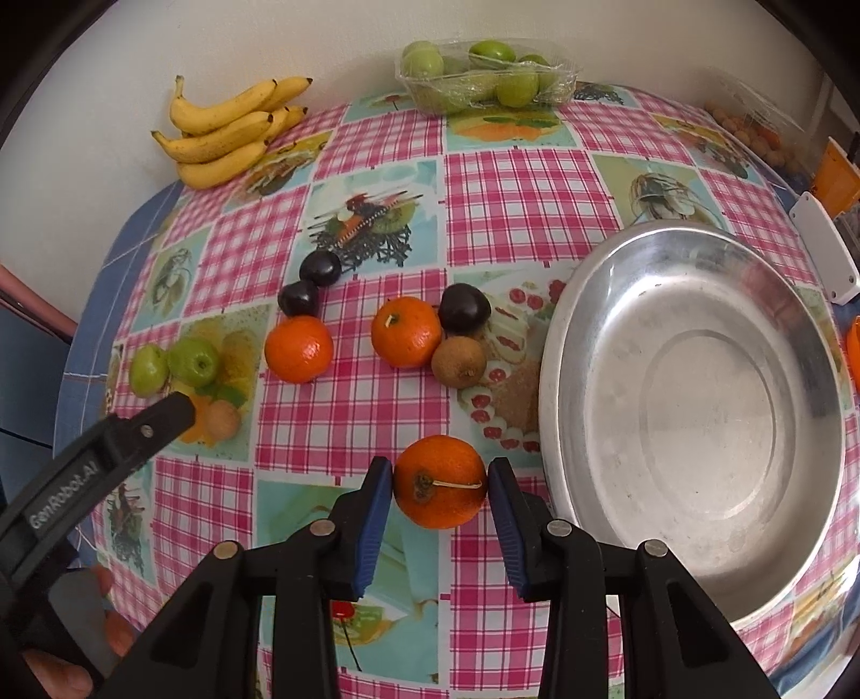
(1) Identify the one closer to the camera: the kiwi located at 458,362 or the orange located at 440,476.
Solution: The orange.
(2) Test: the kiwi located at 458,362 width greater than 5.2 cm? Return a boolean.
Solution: False
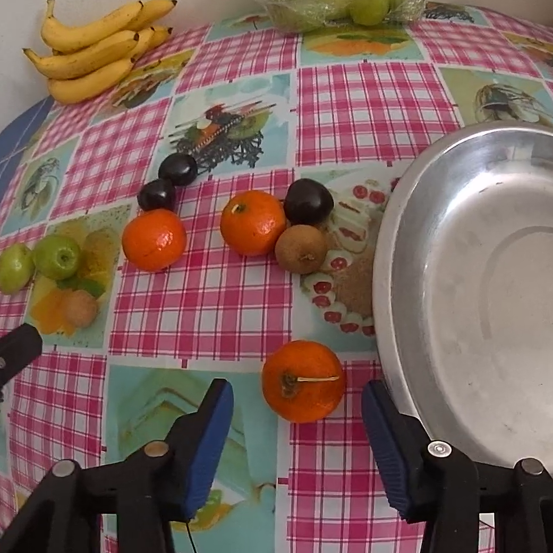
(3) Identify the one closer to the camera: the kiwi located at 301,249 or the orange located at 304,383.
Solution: The orange.
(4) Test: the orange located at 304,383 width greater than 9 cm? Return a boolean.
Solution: False
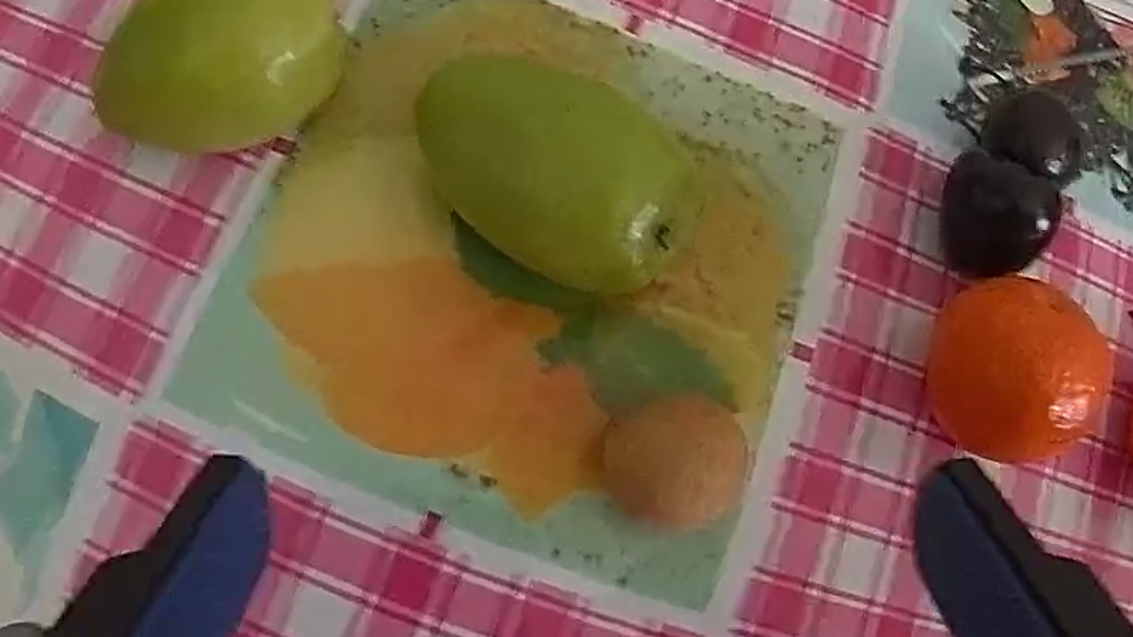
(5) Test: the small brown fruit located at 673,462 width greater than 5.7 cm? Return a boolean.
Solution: False
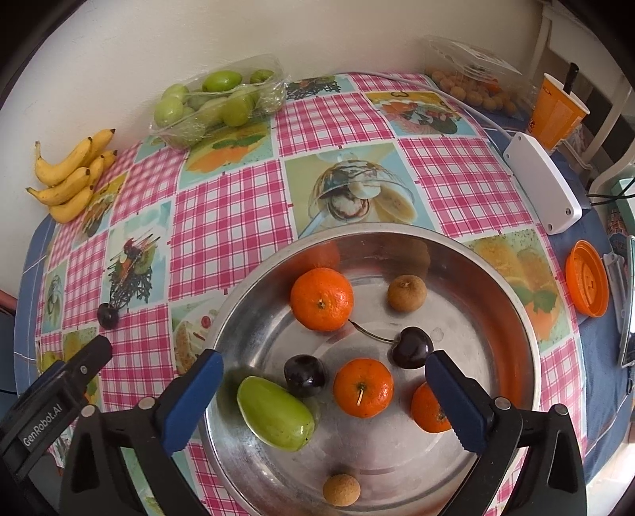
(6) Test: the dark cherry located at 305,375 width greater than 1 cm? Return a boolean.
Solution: True
